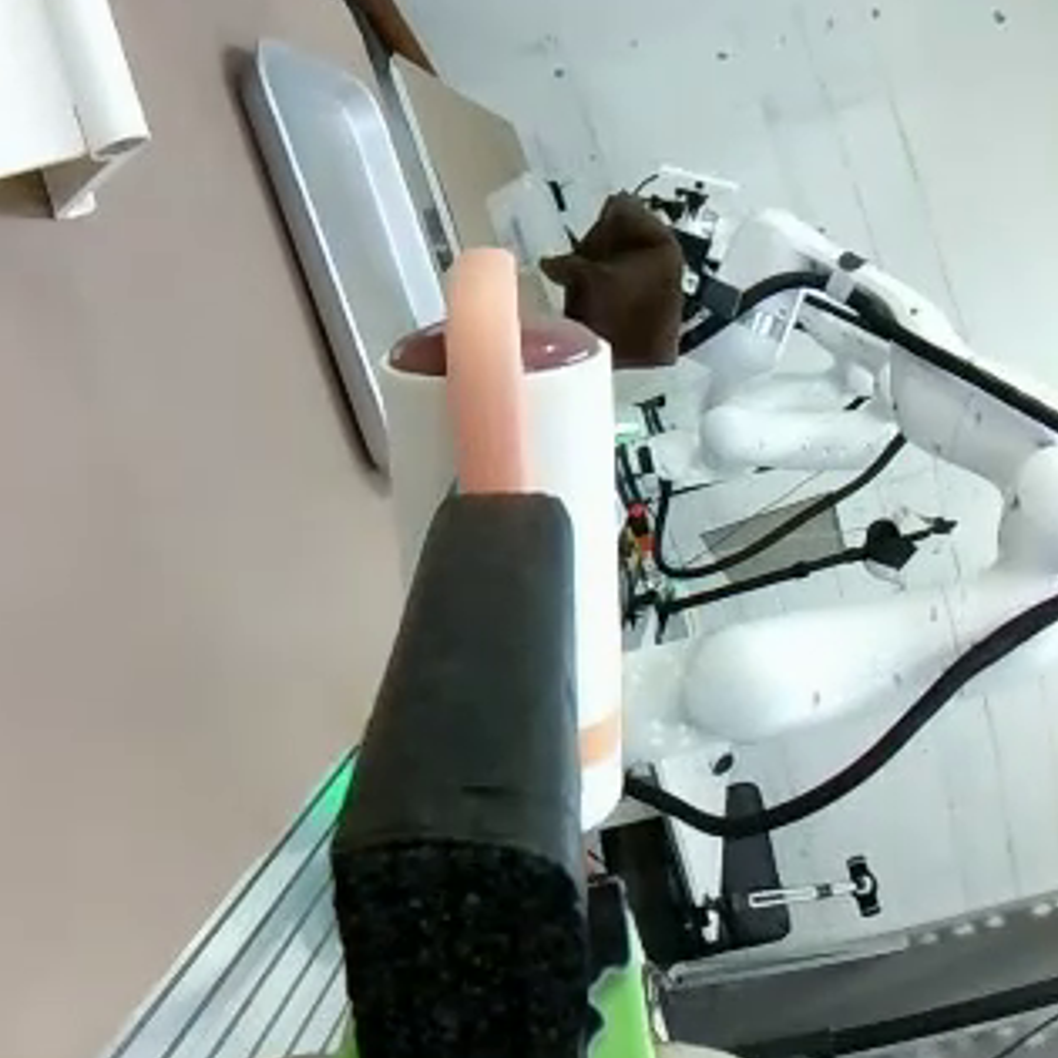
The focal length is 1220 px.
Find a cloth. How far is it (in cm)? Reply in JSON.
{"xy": [619, 277], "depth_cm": 96.5}
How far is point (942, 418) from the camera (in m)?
1.099
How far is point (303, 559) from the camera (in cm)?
74.2
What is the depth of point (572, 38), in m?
3.700
